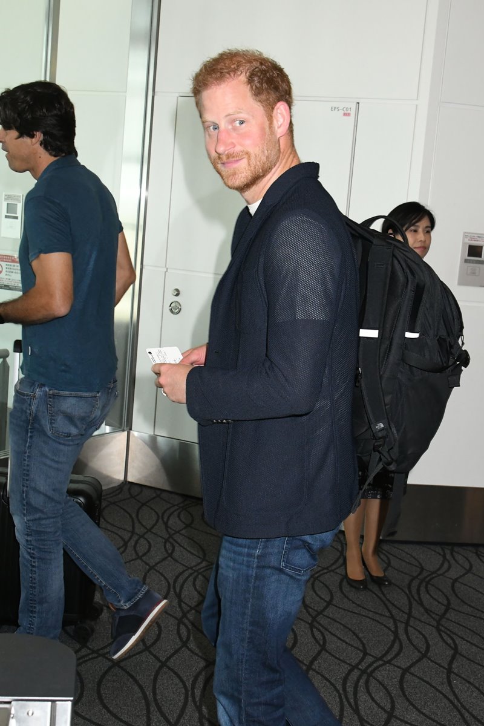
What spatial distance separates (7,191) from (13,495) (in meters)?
1.68

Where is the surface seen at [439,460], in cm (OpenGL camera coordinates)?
(112, -55, -401)

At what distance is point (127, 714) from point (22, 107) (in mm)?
1934

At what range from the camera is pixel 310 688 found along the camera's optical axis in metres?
1.69

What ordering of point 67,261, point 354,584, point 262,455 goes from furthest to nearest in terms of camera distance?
point 354,584 > point 67,261 > point 262,455

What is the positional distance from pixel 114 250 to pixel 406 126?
6.92ft

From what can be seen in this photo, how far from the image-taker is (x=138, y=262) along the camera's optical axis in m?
4.36

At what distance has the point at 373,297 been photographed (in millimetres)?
1562

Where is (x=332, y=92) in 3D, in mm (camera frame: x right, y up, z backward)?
(494, 1478, -3877)

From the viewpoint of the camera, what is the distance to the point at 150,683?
2.41m

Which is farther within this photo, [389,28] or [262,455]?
[389,28]

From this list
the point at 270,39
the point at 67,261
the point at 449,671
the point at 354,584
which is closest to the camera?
the point at 67,261

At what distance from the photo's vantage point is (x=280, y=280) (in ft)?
4.42

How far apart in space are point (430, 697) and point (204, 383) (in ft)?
5.62

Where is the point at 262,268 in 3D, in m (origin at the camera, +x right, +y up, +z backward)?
(0.04, 0.19, -1.40)

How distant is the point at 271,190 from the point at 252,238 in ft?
0.35

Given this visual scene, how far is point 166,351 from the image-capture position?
5.37 ft

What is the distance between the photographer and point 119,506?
4094 millimetres

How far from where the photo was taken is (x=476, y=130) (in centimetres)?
377

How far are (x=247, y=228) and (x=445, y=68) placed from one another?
9.01 ft

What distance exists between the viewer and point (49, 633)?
7.77 ft

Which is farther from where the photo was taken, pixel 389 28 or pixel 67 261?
pixel 389 28
